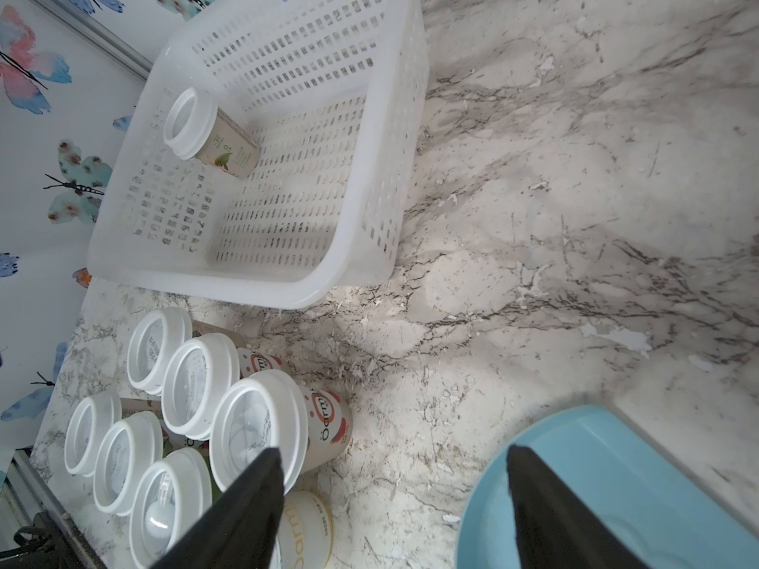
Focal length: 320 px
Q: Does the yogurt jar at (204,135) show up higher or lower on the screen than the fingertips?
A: Higher
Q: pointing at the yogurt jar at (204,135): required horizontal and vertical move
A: 190 millimeters to the left; 69 millimeters up
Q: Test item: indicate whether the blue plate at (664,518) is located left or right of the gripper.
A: Right
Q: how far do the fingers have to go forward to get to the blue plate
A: ~27 millimeters
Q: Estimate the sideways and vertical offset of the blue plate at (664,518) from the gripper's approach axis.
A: 128 millimeters to the right; 69 millimeters down
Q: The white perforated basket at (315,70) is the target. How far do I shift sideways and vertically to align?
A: 77 millimeters to the left; 124 millimeters up
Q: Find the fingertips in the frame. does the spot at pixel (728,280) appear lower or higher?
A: Higher
